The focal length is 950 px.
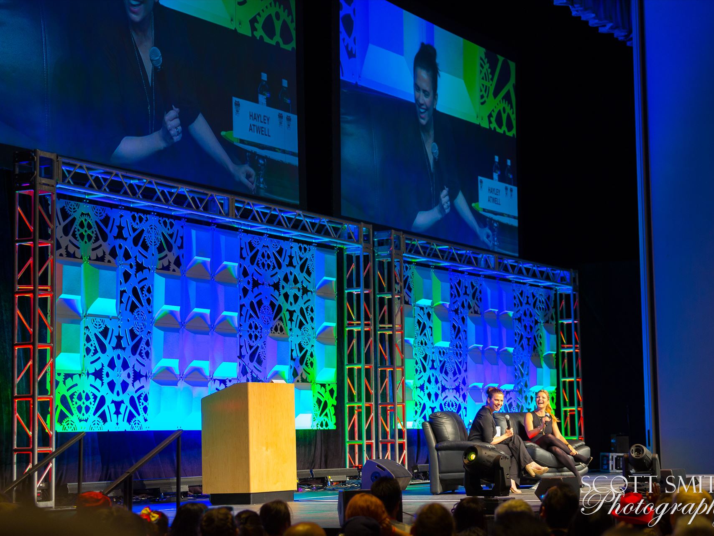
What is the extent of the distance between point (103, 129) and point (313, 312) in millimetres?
3478

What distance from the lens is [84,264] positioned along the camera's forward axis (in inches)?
340

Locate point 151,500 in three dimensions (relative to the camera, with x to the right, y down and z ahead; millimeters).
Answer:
(-1888, 2132, 8694)

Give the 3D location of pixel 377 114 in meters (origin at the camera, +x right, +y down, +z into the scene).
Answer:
(0.26, -1.95, 11.97)

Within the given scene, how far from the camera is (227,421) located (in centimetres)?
774

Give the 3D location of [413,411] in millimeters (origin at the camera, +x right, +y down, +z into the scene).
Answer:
(732, 1861, 12235)

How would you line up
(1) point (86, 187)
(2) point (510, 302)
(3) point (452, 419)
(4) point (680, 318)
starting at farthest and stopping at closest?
(2) point (510, 302) > (3) point (452, 419) > (1) point (86, 187) > (4) point (680, 318)

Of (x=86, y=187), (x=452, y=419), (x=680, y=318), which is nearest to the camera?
(x=680, y=318)

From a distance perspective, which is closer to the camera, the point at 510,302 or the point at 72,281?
the point at 72,281

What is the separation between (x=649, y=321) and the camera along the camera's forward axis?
7.15 metres

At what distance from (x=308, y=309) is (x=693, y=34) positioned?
5.53 metres

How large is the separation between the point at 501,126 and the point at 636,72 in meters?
7.03

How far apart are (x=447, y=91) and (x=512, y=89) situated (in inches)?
76.3

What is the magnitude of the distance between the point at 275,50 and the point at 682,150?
521 centimetres

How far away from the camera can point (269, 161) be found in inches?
411

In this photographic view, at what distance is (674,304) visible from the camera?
22.9 ft

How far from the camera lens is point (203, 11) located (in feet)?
32.4

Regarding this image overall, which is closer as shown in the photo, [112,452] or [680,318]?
[680,318]

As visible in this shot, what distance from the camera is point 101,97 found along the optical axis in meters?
8.81

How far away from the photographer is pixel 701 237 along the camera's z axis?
22.6ft

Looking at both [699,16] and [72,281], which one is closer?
[699,16]

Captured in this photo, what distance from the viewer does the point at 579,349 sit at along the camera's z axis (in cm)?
1488

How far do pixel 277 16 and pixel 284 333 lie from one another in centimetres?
361
